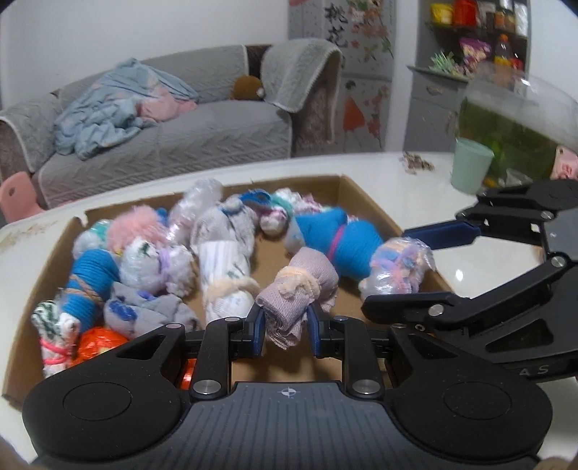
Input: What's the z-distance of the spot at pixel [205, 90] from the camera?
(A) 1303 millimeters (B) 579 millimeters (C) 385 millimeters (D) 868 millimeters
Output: A
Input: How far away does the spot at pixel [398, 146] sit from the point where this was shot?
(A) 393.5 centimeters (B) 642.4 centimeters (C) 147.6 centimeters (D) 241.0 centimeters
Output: C
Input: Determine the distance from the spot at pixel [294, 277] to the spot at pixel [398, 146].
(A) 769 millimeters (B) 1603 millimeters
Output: B
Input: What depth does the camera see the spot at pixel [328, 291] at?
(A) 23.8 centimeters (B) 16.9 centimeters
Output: B
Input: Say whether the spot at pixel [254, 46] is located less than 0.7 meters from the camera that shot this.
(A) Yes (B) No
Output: B
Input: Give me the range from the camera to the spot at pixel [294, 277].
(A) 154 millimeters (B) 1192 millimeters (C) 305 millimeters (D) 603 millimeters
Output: A
